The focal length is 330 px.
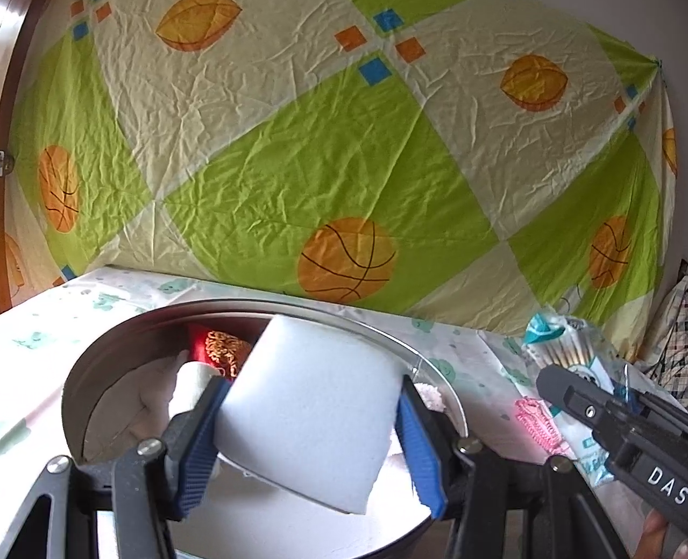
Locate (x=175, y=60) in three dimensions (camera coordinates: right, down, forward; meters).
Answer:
(-0.252, -0.352, 0.382)

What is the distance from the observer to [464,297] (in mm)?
544

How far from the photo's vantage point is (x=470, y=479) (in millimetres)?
63

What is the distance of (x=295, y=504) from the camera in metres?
0.166

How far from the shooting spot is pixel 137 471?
0.179ft

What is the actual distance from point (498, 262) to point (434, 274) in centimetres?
12.1

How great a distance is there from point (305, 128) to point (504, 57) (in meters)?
0.358

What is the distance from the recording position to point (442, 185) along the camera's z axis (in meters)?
0.462

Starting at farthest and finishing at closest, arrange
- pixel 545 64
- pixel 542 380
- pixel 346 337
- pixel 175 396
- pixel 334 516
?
pixel 545 64, pixel 175 396, pixel 334 516, pixel 542 380, pixel 346 337

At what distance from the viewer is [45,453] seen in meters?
0.131

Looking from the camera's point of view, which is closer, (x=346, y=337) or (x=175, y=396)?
(x=346, y=337)

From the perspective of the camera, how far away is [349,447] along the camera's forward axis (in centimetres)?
8.8

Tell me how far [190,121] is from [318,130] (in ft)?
0.642

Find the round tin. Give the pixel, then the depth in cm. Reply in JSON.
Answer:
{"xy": [104, 361], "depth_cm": 19.2}

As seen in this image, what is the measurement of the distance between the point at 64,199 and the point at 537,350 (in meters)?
0.696

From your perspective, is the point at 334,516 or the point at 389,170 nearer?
the point at 334,516

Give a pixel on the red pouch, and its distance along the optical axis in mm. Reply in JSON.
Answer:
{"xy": [225, 351], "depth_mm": 247}

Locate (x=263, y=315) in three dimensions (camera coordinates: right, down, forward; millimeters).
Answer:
(-80, 35, 320)

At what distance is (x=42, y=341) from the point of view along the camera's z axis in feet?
0.790

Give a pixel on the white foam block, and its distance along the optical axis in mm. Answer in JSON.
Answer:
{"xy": [314, 415], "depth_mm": 92}
